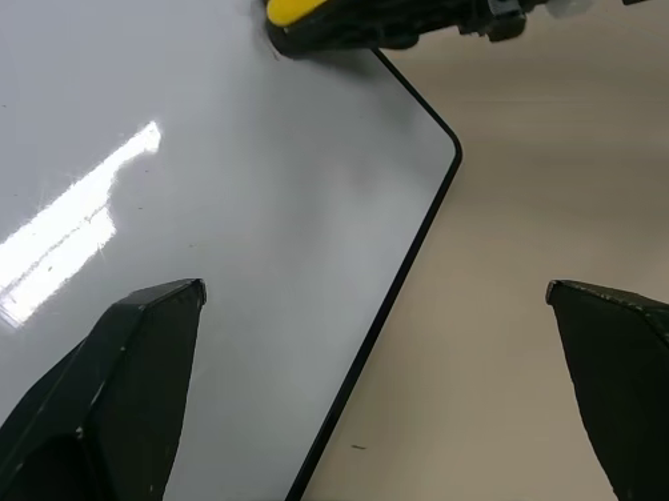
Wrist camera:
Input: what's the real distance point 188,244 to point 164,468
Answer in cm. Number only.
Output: 9.9
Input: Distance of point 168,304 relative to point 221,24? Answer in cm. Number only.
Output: 15.0
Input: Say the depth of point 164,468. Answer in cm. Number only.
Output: 7.9
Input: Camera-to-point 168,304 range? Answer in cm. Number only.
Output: 8.4
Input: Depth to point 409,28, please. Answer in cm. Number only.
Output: 18.8
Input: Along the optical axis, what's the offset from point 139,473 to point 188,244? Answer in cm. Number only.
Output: 10.0
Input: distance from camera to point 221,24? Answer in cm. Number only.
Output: 20.0
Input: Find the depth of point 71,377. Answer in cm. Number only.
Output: 6.5
